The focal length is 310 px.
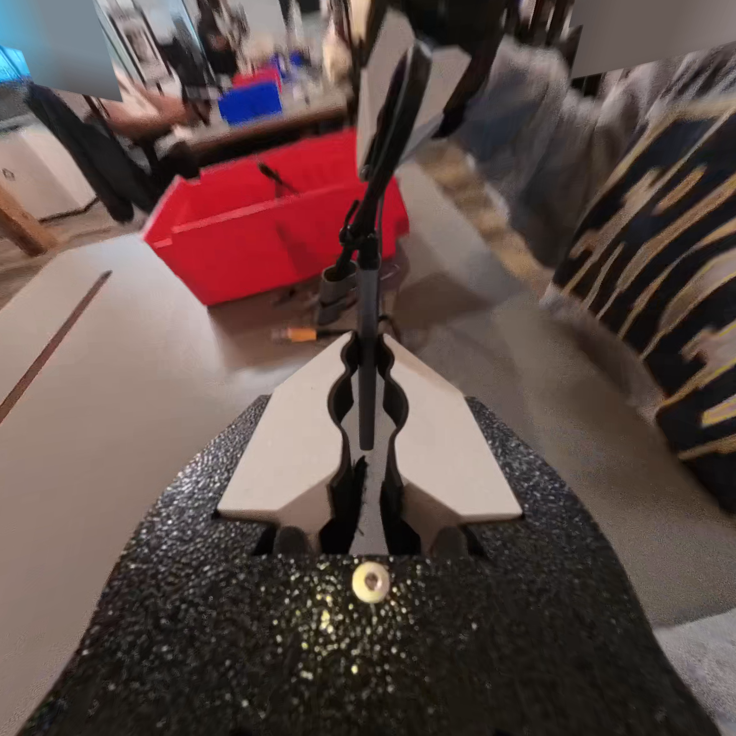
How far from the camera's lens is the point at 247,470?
0.07 metres

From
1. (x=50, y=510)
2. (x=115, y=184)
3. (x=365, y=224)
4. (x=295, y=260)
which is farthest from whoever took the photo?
(x=115, y=184)

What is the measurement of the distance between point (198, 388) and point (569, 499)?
13.04 inches

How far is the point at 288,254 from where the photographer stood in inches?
14.83

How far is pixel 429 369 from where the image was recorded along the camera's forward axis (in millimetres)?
108

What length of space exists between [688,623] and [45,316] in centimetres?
74.6

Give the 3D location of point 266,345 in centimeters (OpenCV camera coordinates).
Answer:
(-11.2, -2.4, 34.2)

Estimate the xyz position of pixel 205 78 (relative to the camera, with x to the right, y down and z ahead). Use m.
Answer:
(-0.970, -1.730, 1.845)

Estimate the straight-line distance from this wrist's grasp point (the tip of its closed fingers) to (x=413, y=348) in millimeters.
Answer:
158

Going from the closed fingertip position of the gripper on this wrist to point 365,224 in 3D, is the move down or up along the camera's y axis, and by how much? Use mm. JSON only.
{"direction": "up", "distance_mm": 34}

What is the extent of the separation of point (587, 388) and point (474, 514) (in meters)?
0.24

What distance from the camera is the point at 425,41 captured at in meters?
0.22

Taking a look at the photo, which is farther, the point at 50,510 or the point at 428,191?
the point at 428,191

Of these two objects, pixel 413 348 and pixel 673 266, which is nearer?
pixel 673 266

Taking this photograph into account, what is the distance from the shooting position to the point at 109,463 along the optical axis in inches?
10.77

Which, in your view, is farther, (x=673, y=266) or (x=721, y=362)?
(x=673, y=266)

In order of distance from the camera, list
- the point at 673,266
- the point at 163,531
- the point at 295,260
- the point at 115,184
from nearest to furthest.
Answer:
the point at 163,531 → the point at 673,266 → the point at 295,260 → the point at 115,184

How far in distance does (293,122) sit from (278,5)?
15.564 feet

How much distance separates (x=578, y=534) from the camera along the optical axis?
6.0cm

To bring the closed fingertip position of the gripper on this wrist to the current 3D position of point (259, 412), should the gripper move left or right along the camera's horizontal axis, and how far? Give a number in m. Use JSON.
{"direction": "left", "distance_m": 0.031}

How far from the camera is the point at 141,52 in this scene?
184.5cm

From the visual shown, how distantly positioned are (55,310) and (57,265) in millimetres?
206

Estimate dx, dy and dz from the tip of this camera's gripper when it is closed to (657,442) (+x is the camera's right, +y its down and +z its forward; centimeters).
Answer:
(19.7, 6.6, 5.8)

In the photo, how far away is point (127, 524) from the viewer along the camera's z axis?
0.23 meters

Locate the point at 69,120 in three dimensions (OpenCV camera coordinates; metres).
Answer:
(-1.455, -1.206, 1.507)

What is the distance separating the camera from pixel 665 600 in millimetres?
159

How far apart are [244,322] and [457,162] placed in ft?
9.34
